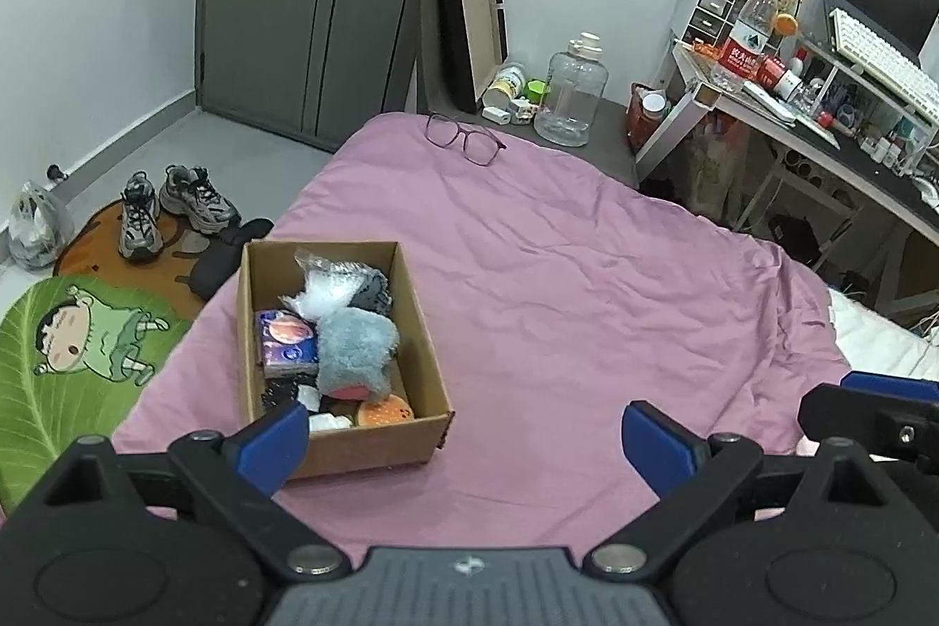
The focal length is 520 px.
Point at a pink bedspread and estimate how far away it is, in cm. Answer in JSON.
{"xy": [571, 297], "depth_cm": 66.1}
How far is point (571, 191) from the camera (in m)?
0.833
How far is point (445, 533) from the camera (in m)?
0.417
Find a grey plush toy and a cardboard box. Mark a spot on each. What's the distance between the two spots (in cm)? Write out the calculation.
Grey plush toy: pixel (358, 341), depth ~ 42.7 cm
Cardboard box: pixel (268, 272), depth ~ 49.2 cm
Offset in the image plane ~ 12.2 cm
Depth offset = 49.2 - 42.7 = 6.5 cm
Straight-line distance = sqrt(offset in the image plane**2 + depth offset**2) = sqrt(12.2**2 + 6.5**2) = 13.8 cm
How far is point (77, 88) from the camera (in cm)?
105.7
